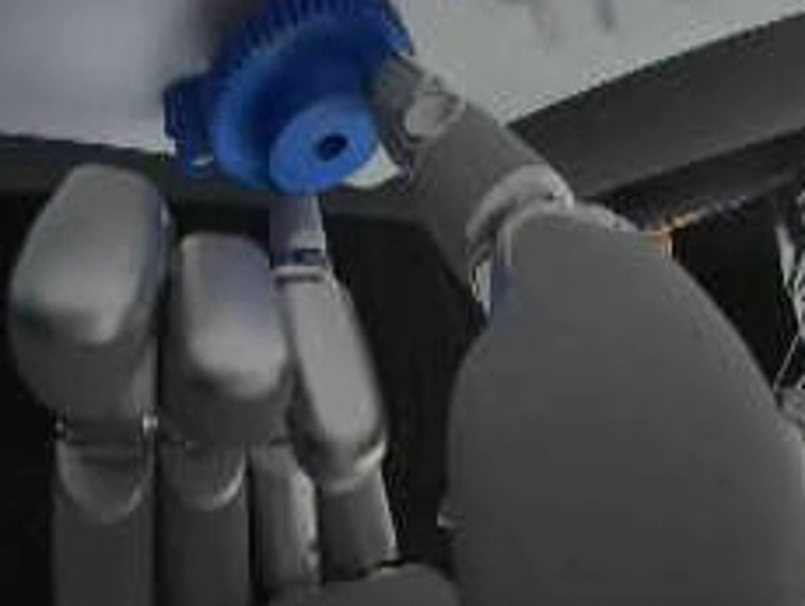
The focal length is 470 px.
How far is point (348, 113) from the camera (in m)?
0.117
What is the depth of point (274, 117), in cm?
11.6
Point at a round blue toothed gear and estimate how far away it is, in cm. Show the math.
Position in the image: (285, 106)
Endpoints: (235, 28), (358, 162)
Size in pixels = √((358 - 235)² + (162 - 28)²) = 182 px
Real size ≈ 4.6 cm
Depth = focal length · real size / size in pixels = 470 · 4.6 / 182 = 11.9 cm
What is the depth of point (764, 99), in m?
0.309
